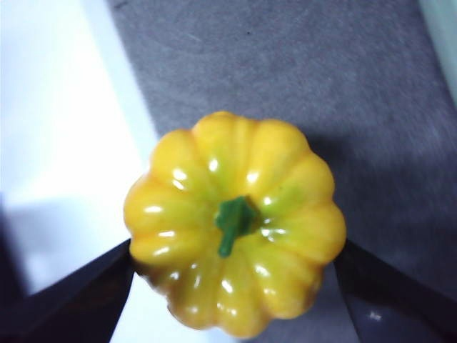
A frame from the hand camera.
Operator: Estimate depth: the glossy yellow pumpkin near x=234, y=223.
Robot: It's roughly 89 millimetres from the lens.
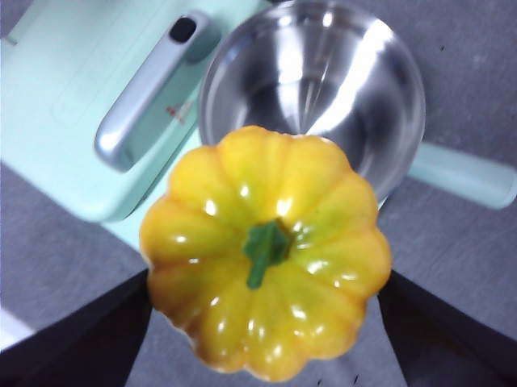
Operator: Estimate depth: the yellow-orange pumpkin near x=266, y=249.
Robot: It's roughly 95 millimetres from the lens.
